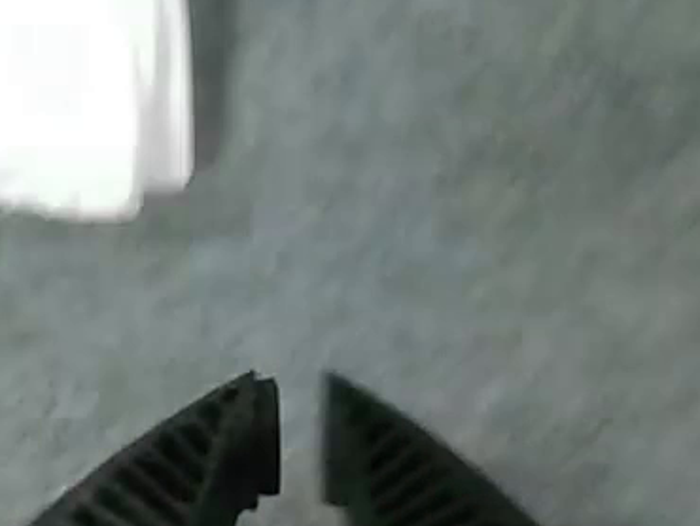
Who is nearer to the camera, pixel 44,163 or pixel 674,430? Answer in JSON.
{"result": "pixel 44,163"}
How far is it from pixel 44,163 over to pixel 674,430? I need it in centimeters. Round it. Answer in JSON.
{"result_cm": 17}
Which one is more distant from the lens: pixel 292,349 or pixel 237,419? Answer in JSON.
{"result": "pixel 292,349"}
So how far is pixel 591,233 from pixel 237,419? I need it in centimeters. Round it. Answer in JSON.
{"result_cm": 12}
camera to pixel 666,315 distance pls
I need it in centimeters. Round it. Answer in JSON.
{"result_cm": 22}
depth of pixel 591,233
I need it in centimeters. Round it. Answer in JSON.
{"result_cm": 21}
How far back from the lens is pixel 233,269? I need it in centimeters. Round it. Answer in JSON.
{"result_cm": 20}
